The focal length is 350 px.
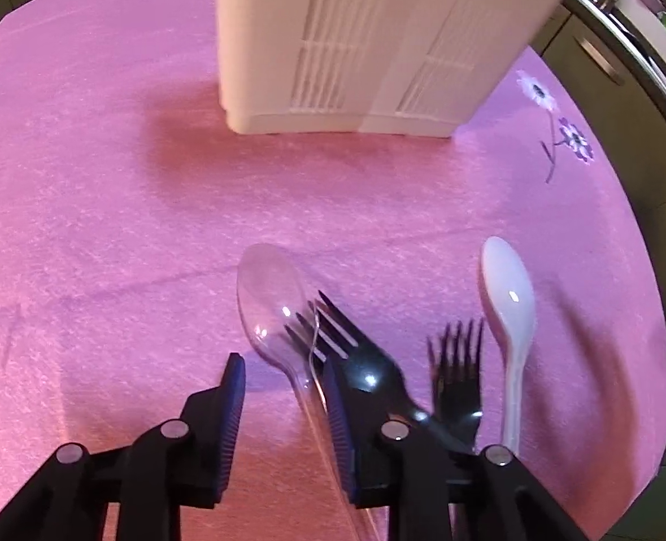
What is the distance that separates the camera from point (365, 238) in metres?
0.154

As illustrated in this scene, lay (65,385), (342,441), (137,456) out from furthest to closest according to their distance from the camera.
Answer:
(65,385) > (342,441) > (137,456)

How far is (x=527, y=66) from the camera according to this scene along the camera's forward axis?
275 mm

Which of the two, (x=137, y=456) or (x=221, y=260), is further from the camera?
(x=221, y=260)

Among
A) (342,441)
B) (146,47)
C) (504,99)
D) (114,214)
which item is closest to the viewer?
(342,441)

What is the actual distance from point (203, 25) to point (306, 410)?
0.243 metres

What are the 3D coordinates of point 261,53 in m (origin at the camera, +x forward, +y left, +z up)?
(0.109, 0.024, 0.081)

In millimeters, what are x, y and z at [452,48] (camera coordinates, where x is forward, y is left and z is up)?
(119, -54, 93)

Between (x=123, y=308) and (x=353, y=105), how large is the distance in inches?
5.32

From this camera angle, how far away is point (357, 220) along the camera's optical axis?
0.512ft

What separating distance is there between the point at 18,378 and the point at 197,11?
25.9 centimetres

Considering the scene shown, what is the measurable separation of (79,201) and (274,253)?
96mm

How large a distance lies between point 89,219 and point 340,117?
0.416ft

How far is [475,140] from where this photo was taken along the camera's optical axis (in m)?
0.199

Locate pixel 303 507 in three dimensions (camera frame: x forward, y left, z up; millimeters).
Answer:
(111, 8, -92)

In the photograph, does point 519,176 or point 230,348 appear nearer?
point 230,348

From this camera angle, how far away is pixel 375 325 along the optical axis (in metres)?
0.142

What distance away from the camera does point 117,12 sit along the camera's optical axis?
0.176m

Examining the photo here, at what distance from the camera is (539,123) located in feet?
0.771

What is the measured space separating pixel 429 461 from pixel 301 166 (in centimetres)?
13.4

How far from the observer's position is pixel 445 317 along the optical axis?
0.152 meters

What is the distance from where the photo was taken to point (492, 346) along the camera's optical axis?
6.06 inches

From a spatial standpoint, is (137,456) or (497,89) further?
(497,89)
